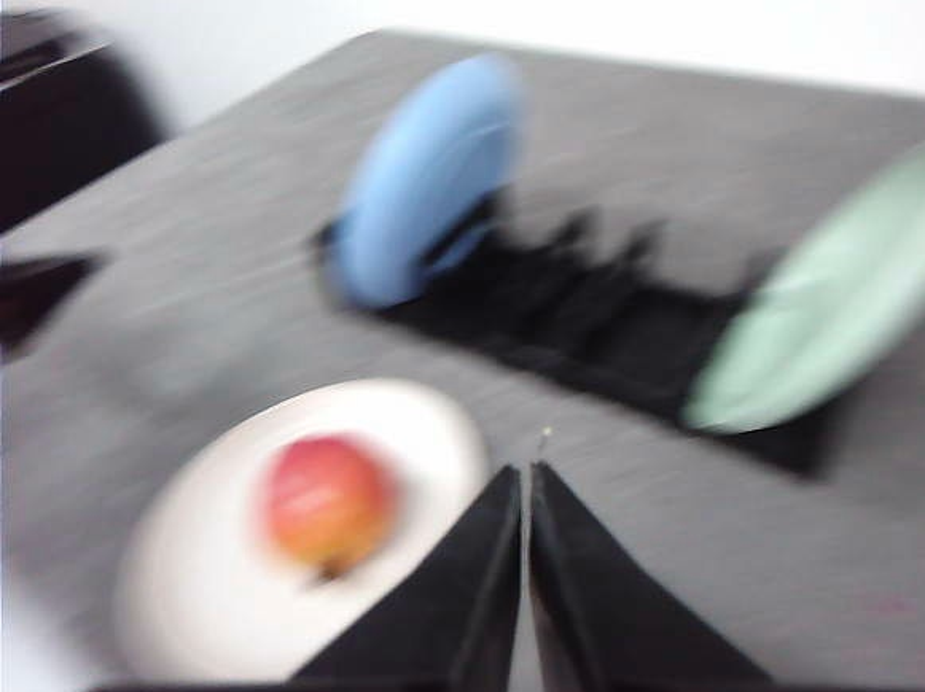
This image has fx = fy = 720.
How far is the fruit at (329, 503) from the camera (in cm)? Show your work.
Actual size: about 7.5 cm
Opposite edges: (290, 446), (365, 555)
Size in the image = sqrt((365 - 290)^2 + (555 - 446)^2) = 132 px
Distance from the camera = focal length * actual size / size in the image = 720 * 7.5 / 132 = 40.9 cm
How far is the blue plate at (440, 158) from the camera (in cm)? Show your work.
Actual size: about 20.2 cm
Opposite edges: (373, 308), (487, 54)
Size in the image = sqrt((487 - 373)^2 + (308 - 54)^2) = 278 px
Distance from the camera = focal length * actual size / size in the image = 720 * 20.2 / 278 = 52.3 cm
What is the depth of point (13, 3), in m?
1.792
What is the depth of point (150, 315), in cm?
64.8
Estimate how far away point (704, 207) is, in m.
0.647
